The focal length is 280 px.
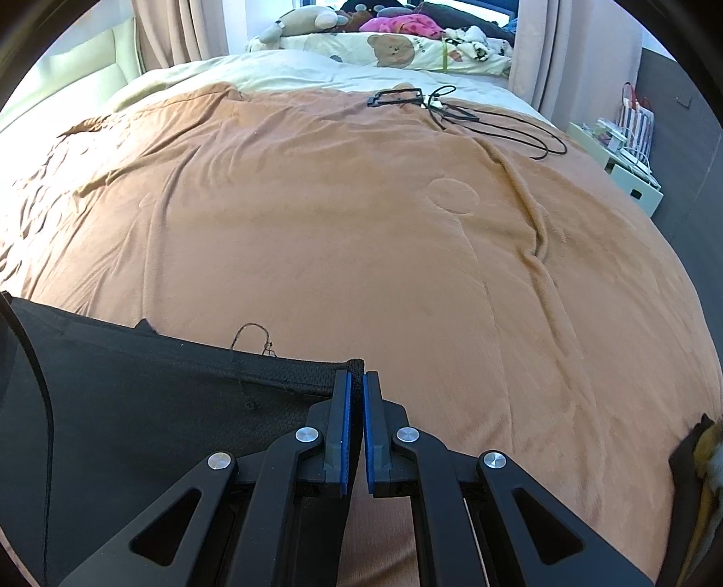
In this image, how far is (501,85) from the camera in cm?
98.8

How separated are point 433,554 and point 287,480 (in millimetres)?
36

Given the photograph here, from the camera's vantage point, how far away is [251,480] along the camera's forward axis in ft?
0.195

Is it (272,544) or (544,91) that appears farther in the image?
(544,91)

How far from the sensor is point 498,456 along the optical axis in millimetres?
63

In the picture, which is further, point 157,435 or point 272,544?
point 157,435

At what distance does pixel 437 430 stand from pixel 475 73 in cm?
143.0

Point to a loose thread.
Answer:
(252, 337)

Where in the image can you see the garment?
(151,402)

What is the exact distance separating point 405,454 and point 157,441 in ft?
0.513

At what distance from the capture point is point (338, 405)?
0.091 meters

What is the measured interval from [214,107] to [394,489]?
0.662 metres

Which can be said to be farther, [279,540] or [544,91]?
[544,91]

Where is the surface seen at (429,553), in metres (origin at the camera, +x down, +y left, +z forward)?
(0.049, -0.013, 0.038)

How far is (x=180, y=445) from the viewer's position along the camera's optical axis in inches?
5.15

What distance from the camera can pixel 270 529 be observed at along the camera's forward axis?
0.136 ft

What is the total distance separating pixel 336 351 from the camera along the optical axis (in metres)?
0.175

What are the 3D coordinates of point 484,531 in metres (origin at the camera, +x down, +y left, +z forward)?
(0.055, -0.029, 0.047)

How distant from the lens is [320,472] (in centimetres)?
6.4
